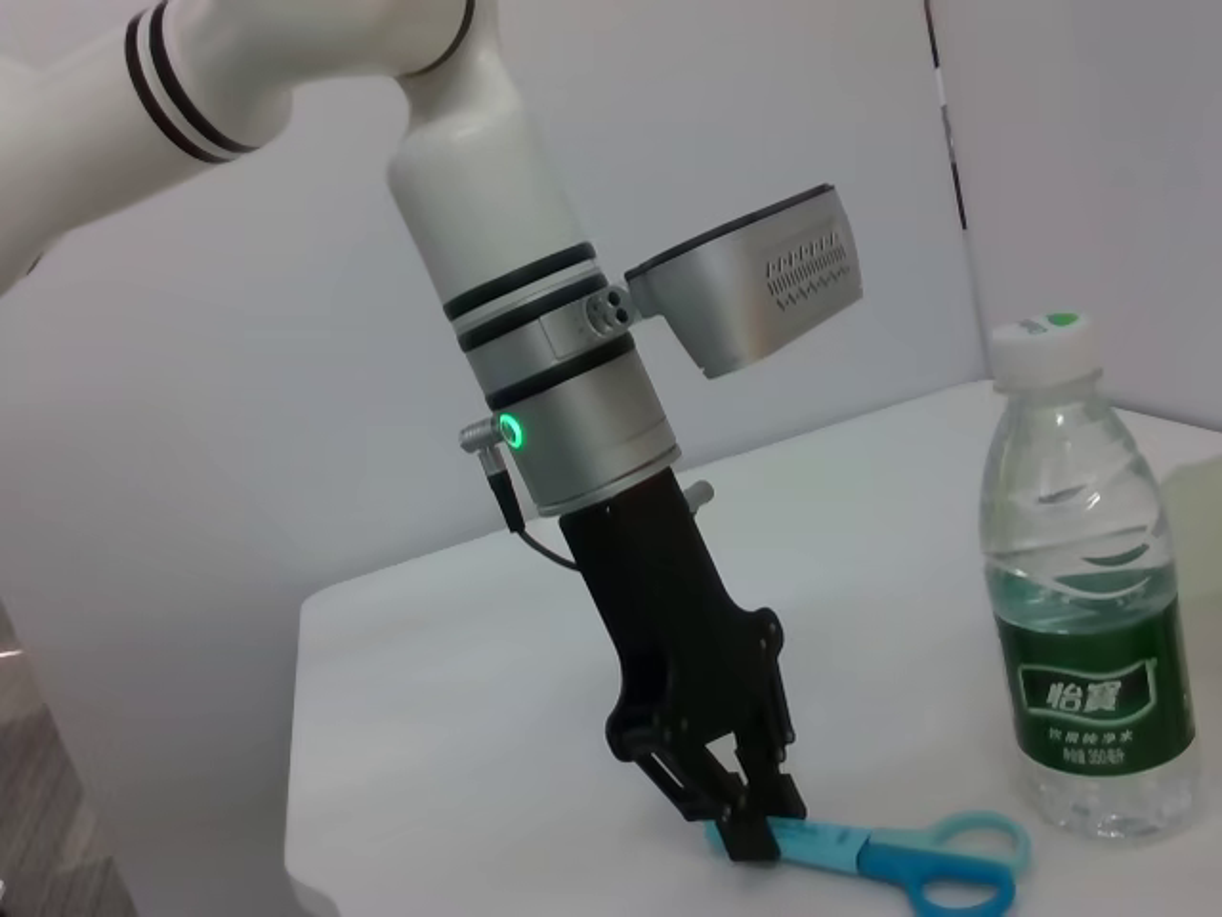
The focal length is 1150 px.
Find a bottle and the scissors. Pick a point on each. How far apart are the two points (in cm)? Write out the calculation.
Bottle: pixel (1074, 652), depth ≈ 38.5 cm
Scissors: pixel (917, 853), depth ≈ 41.4 cm
Offset in the image plane ≈ 8.8 cm
Depth offset = 41.4 − 38.5 = 2.9 cm
Total distance = √(offset in the image plane² + depth offset²) = √(8.8² + 2.9²) = 9.3 cm
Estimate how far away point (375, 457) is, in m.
0.919
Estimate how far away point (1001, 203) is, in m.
0.909
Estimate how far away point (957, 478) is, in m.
0.792
